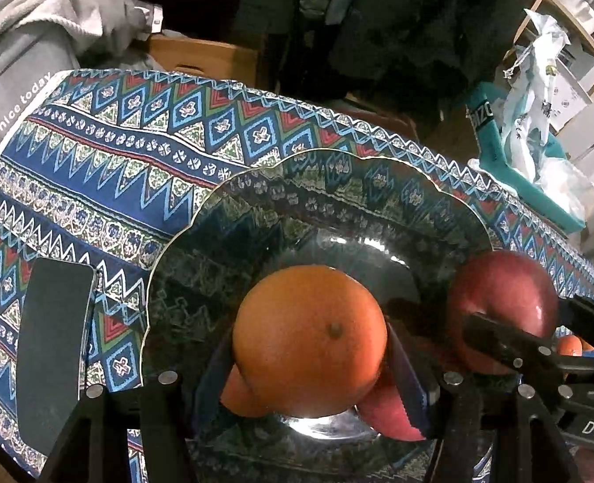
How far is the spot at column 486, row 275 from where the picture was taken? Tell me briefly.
Depth: 110 mm.
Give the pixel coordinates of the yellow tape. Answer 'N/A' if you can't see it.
N/A
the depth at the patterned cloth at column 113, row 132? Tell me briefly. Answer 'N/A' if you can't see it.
Estimated at 191 mm.
